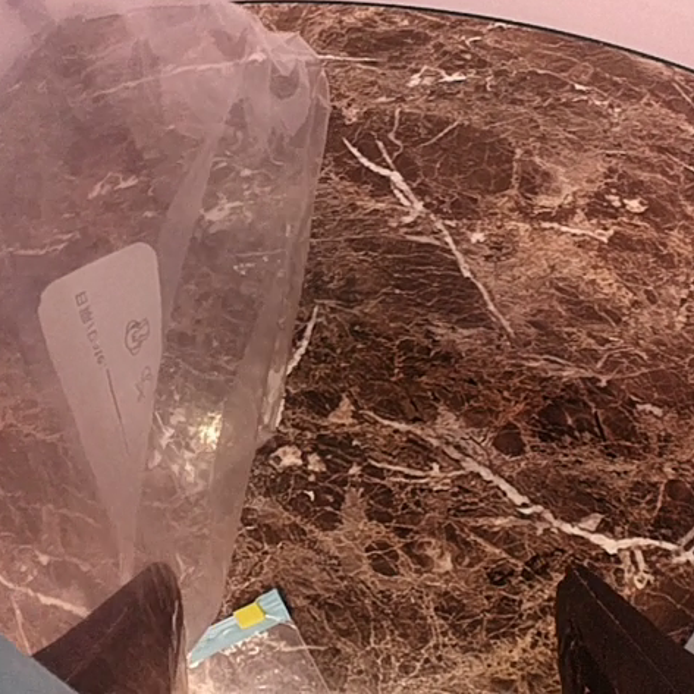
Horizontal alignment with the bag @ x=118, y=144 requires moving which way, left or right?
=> left
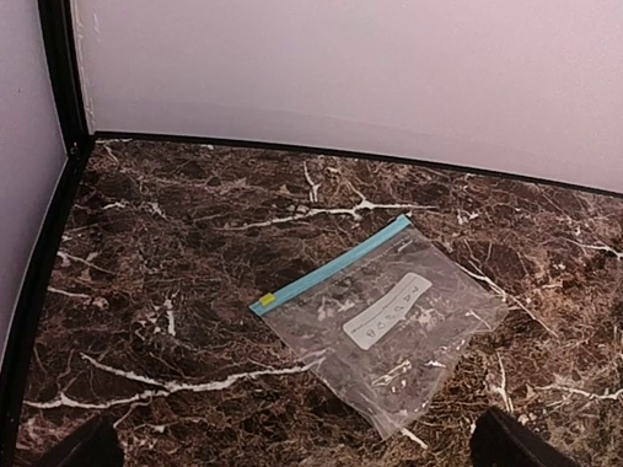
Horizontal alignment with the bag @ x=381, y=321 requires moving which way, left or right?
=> right
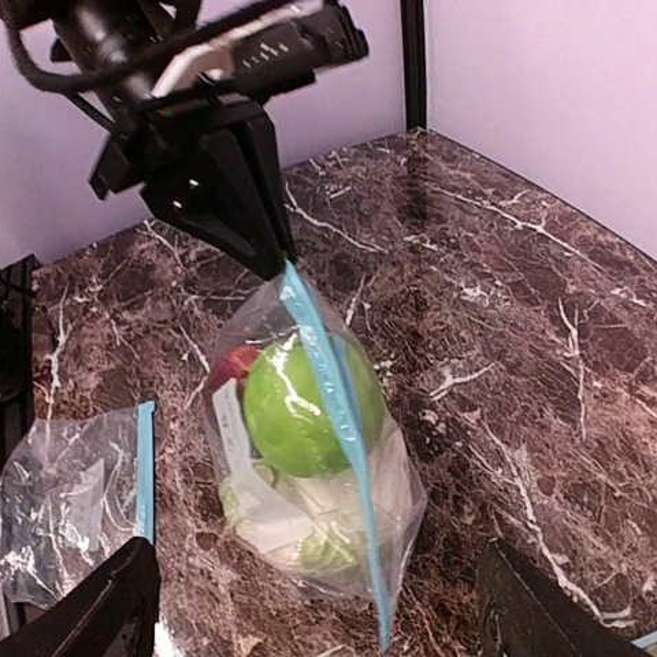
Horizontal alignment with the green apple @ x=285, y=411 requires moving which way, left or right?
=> left
